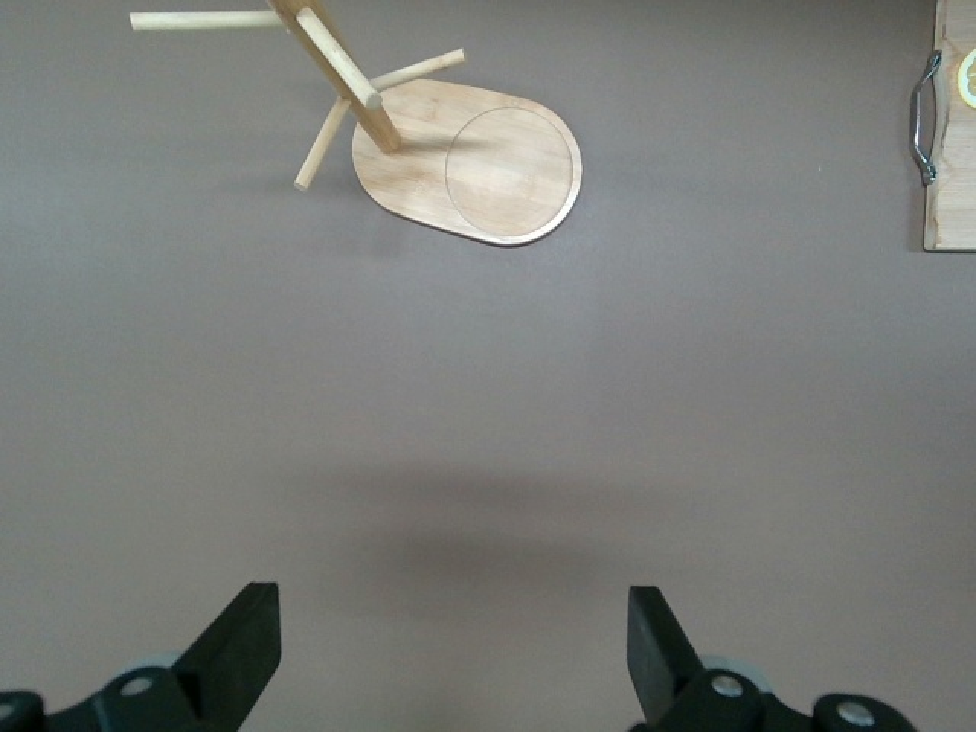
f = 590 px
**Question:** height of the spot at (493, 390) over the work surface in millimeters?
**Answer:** 0

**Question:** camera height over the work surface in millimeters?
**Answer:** 571

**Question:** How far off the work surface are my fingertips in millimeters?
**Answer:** 411

